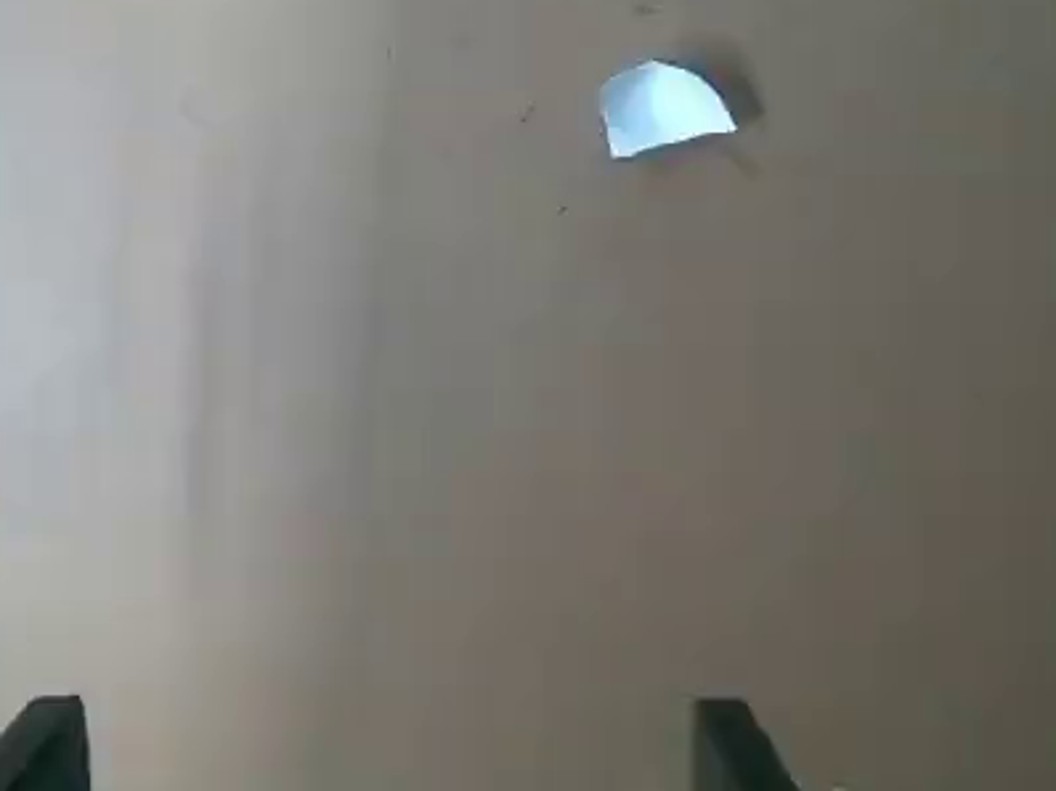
I need the width of the paper located at column 659, row 104. Answer in cm. Digits only. -> 6.2
